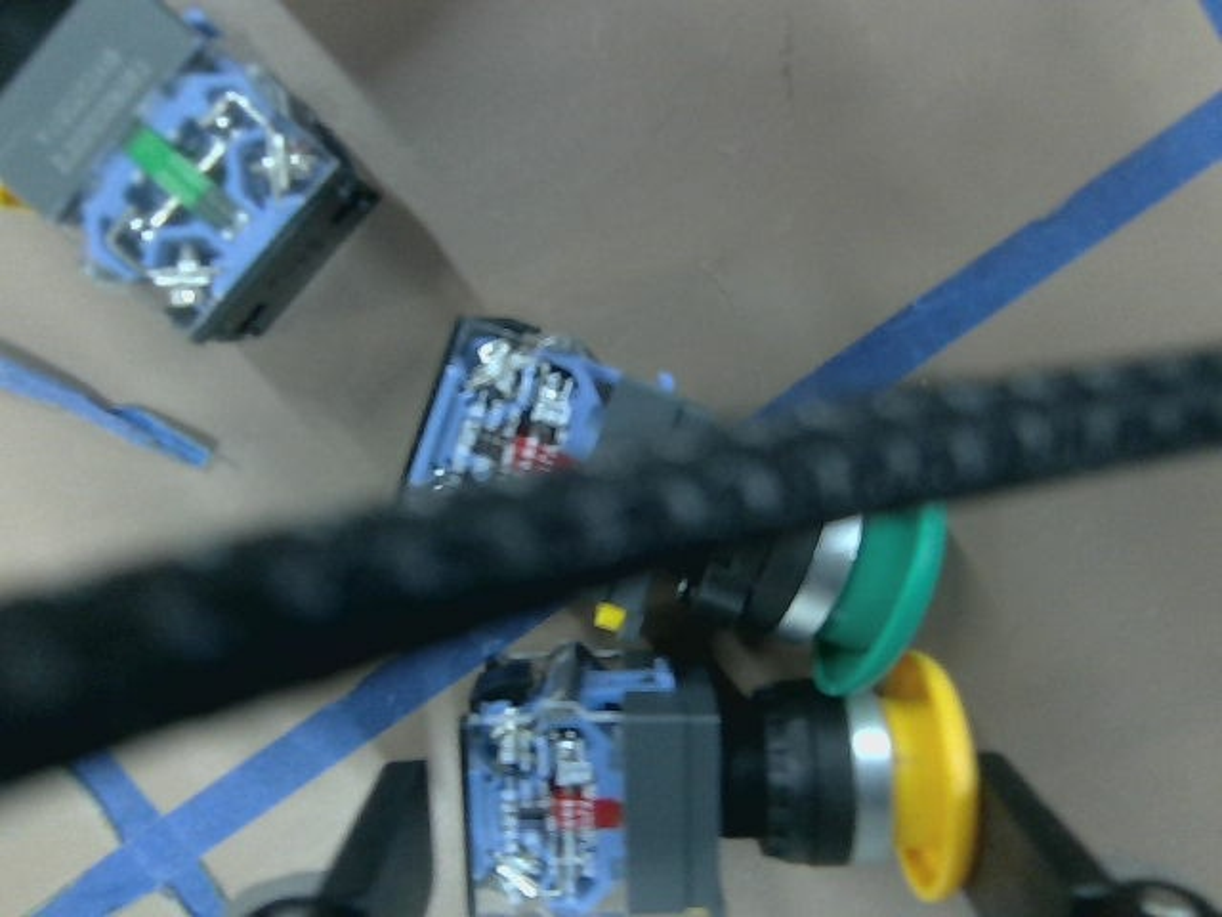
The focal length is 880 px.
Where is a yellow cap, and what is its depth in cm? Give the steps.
Location: (923, 707)
Edges: (893, 779), (977, 771)
Apparent size = √((977 - 893)² + (779 - 771)²) = 84 px
True size ≈ 1.2 cm
Depth = focal length · true size / apparent size = 880 · 1.2 / 84 = 12.6 cm
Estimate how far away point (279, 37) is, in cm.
14.6
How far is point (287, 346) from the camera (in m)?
0.152
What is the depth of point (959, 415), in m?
0.158
